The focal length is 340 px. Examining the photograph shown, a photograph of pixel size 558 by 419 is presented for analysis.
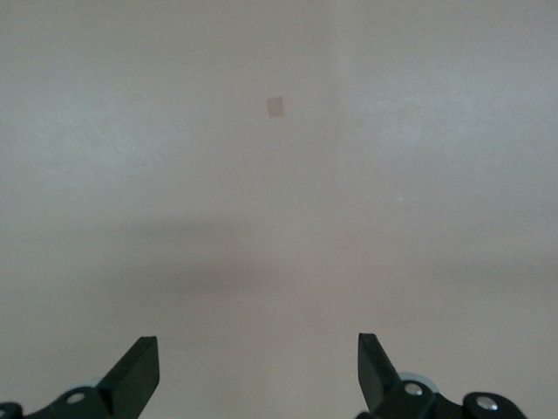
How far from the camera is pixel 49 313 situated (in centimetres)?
60.2

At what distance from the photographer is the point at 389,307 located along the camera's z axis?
1.848 ft

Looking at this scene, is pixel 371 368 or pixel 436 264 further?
pixel 436 264

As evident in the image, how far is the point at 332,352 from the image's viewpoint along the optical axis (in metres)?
0.582

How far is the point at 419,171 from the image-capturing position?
526mm

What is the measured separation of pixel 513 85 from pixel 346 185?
0.285 metres

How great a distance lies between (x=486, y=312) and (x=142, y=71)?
68.0 cm

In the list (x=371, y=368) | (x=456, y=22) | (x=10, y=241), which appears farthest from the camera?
(x=10, y=241)

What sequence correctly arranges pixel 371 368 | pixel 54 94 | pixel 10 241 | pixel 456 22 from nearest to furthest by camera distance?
pixel 371 368
pixel 456 22
pixel 54 94
pixel 10 241

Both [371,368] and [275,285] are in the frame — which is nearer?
[371,368]

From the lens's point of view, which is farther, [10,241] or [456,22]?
[10,241]

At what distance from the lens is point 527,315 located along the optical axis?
550 mm

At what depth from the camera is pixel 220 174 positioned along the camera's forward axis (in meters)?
0.547

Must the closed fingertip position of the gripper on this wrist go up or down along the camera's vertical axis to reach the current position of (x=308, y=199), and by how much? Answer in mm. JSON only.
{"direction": "up", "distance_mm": 84}

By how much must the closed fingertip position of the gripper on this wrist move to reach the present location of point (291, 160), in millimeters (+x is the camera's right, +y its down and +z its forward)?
(26, -146, 372)

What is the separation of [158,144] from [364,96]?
13.19 inches

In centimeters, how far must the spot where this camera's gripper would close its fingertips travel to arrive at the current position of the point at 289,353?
46.1

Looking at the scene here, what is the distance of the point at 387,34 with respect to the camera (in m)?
0.499

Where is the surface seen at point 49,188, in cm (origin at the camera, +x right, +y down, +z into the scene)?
(-39.4, -4.3, 56.7)

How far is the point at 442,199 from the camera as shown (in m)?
0.531

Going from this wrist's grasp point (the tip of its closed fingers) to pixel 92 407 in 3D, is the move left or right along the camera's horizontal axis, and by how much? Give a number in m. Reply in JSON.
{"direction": "left", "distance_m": 0.046}

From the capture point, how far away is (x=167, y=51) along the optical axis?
522mm

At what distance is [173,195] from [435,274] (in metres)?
0.448

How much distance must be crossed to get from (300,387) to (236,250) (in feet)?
0.884

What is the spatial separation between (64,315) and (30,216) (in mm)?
185

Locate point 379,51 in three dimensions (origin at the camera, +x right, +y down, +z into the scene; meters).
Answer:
(0.147, -0.243, 0.503)

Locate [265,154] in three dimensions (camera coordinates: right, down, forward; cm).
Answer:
(-2.6, -9.4, 53.7)
